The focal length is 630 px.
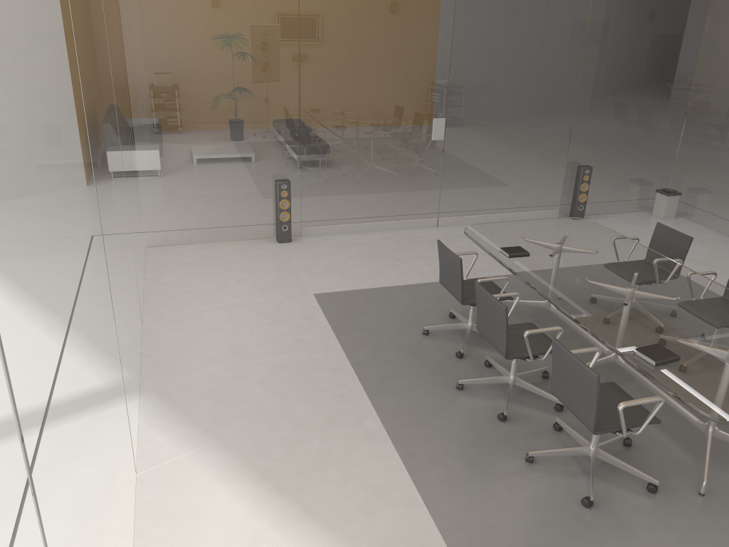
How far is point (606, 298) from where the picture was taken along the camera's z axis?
4.29 m

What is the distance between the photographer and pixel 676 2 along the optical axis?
7.60 meters

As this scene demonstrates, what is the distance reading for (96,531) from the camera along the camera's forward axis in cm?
210

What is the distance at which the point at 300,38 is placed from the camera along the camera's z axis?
21.3ft

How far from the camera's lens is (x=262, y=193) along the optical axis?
7.02m

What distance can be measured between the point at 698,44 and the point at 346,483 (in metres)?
7.31

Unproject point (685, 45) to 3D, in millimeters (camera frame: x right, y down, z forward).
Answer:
(4002, -2841, 7860)

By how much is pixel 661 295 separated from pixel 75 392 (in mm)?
3806

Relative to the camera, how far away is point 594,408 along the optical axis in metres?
3.34

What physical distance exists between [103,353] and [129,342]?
134 centimetres

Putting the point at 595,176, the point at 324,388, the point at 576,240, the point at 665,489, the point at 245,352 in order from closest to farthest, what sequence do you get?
the point at 665,489 < the point at 324,388 < the point at 245,352 < the point at 576,240 < the point at 595,176

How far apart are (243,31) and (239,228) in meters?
2.07

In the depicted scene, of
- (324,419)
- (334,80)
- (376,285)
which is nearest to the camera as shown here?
(324,419)

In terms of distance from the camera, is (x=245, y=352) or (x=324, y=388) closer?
(x=324, y=388)

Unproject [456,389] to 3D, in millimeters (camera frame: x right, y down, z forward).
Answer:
(658, 826, 4507)

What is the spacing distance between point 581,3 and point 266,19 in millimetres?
3621

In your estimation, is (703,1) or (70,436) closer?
(70,436)

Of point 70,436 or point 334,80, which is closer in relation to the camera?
point 70,436

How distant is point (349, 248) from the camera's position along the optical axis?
23.1 ft

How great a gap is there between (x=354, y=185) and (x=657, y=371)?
4490 mm

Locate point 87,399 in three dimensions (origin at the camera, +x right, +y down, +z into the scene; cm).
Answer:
(-95, 43, 217)

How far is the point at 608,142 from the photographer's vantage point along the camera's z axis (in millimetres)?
8086

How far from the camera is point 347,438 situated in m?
3.97
